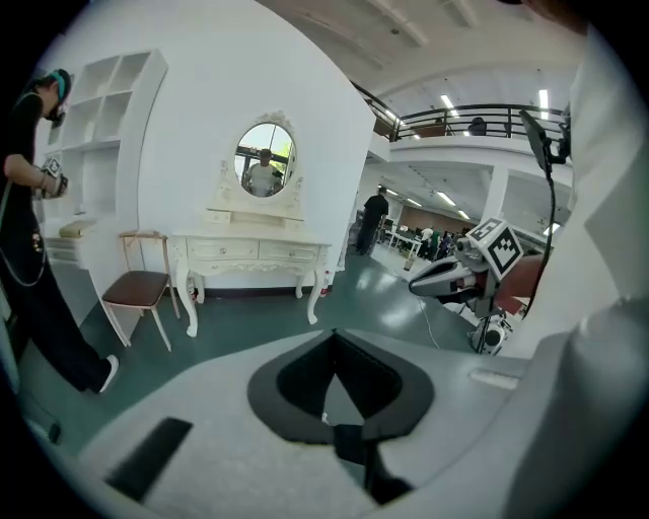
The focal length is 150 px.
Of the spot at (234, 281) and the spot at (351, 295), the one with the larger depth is the spot at (351, 295).
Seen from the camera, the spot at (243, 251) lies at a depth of 0.9 meters.
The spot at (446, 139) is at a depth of 2.1 meters.
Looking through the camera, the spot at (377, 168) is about 4.7 meters away.
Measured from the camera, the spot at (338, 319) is 1.5 meters away.
